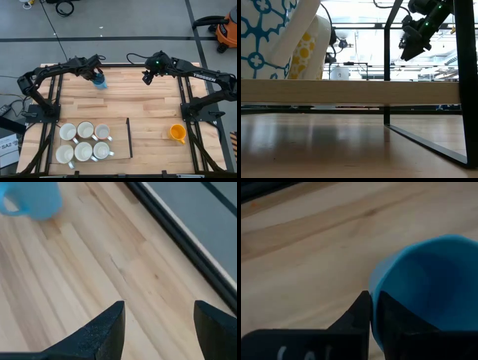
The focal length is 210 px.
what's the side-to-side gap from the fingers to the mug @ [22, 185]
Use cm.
16.7 centimetres left.
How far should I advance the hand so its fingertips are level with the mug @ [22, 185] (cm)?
About 19.2 centimetres.
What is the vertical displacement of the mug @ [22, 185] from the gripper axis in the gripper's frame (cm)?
6.8 centimetres up.
